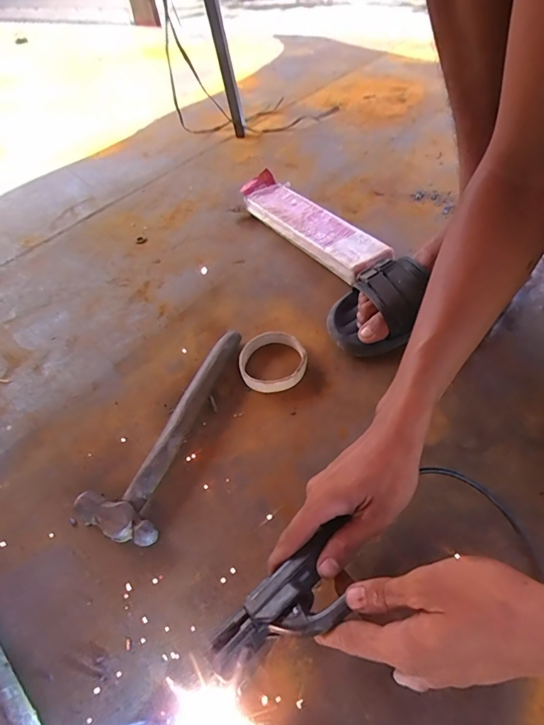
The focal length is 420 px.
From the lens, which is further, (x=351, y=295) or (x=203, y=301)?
(x=203, y=301)

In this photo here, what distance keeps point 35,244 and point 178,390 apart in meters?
0.52

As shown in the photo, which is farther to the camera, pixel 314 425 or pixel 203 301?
pixel 203 301

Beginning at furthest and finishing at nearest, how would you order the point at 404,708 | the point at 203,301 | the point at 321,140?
1. the point at 321,140
2. the point at 203,301
3. the point at 404,708

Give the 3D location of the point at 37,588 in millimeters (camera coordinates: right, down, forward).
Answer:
(-222, 213, 398)

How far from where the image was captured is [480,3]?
0.37m

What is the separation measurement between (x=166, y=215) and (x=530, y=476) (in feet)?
2.48

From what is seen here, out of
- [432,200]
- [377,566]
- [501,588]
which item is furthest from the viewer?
[432,200]

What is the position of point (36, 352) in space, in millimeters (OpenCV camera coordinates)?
(-342, -15, 612)

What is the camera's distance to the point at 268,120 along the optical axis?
1.15 m

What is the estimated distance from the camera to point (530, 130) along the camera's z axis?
31.1 centimetres

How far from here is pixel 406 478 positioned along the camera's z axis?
1.069 feet

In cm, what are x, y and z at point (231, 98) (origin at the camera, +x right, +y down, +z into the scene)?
(-9.7, -62.8, 100.2)

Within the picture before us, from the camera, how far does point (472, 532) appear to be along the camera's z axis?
0.38 metres

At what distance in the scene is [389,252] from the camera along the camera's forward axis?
62.6cm

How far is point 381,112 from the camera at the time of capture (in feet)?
3.65

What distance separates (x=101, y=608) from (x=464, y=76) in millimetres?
609

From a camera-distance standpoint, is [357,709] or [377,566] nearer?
[357,709]

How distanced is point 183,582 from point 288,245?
1.753 ft

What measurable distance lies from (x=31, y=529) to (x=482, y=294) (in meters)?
0.49

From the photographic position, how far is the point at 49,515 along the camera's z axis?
442 millimetres

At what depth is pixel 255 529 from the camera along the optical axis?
410mm

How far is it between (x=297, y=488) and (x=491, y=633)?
0.756 feet
